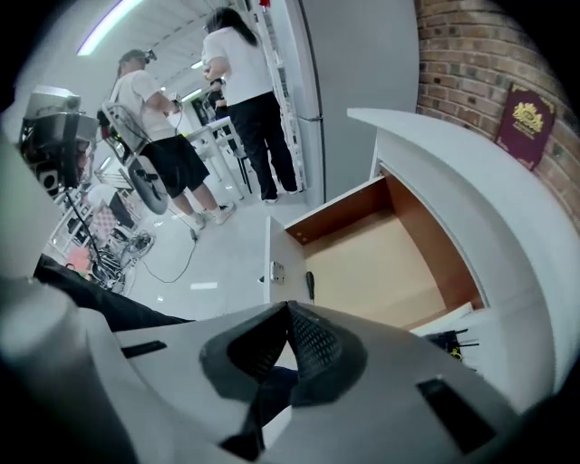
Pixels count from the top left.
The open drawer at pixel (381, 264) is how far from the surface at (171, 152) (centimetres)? About 123.9 centimetres
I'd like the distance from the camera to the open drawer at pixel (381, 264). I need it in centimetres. About 26.2 centimetres
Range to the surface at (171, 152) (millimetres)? About 682 millimetres
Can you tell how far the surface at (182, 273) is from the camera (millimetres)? About 969 millimetres
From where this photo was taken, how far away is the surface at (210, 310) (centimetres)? About 75.7 centimetres
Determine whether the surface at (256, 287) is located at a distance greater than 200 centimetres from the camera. No
